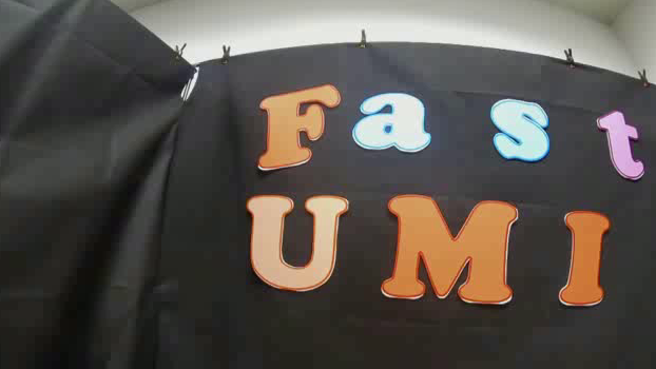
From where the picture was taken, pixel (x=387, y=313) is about 78.4 cm away.
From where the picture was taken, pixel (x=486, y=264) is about 77.9 cm away.
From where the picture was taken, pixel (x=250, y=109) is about 113.9 cm away.
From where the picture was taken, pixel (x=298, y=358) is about 79.0 cm away.
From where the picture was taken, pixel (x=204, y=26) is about 179.8 cm away.
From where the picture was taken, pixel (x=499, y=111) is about 97.6 cm away.
